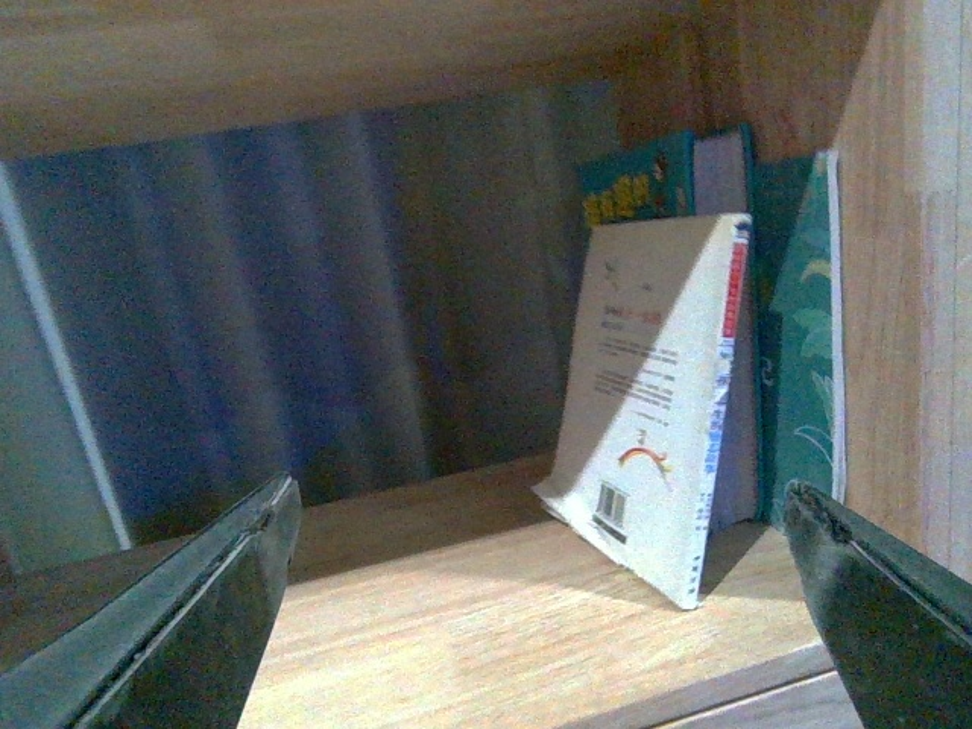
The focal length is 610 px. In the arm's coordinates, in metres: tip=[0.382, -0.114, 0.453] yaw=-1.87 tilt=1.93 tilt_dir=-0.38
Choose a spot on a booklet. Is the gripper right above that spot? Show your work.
Booklet: pixel (653, 395)
Spot straight below the gripper: below the image
Error right in the image ≈ 0.083 m
Error up in the image ≈ 0.238 m
Image right, in the arm's axes = (cos(yaw), sin(yaw)) = (cos(-1.87), sin(-1.87)) = (-0.295, -0.956)
Image up, in the arm's axes = (-sin(yaw), cos(yaw)) = (0.956, -0.295)
Move = error right * image right + error up * image up = 0.083 * (-0.295, -0.956) + 0.238 * (0.956, -0.295) = (0.203, -0.150) m
Goal = tip + move = (0.382, -0.114) + (0.203, -0.150) = (0.585, -0.264) m
Distance to move = sqrt(0.203^2 + (-0.150)^2) = 0.252 m
Lined up (within 0.02 m)? 0.252 >= 0.02, so no
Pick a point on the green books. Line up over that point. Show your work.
Green books: pixel (798, 366)
Spot straight below the gripper: below the image
Error right in the image ≈ 0.161 m
Error up in the image ≈ 0.227 m
Image right, in the arm's axes = (cos(yaw), sin(yaw)) = (cos(-1.87), sin(-1.87)) = (-0.295, -0.956)
Image up, in the arm's axes = (-sin(yaw), cos(yaw)) = (0.956, -0.295)
Move = error right * image right + error up * image up = 0.161 * (-0.295, -0.956) + 0.227 * (0.956, -0.295) = (0.170, -0.221) m
Goal = tip + move = (0.382, -0.114) + (0.170, -0.221) = (0.552, -0.335) m
Distance to move = sqrt(0.170^2 + (-0.221)^2) = 0.279 m
Lined up already (within 0.02 m)? 0.279 >= 0.02, so no
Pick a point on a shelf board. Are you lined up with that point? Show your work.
Shelf board: pixel (457, 623)
Spot straight below the gripper: below the image
Error right in the image ≈ -0.048 m
Error up in the image ≈ 0.223 m
Image right, in the arm's axes = (cos(yaw), sin(yaw)) = (cos(-1.87), sin(-1.87)) = (-0.295, -0.956)
Image up, in the arm's axes = (-sin(yaw), cos(yaw)) = (0.956, -0.295)
Move = error right * image right + error up * image up = -0.048 * (-0.295, -0.956) + 0.223 * (0.956, -0.295) = (0.227, -0.020) m
Goal = tip + move = (0.382, -0.114) + (0.227, -0.020) = (0.609, -0.134) m
Distance to move = sqrt(0.227^2 + (-0.020)^2) = 0.228 m
Lined up (within 0.02 m)? 0.228 >= 0.02, so no
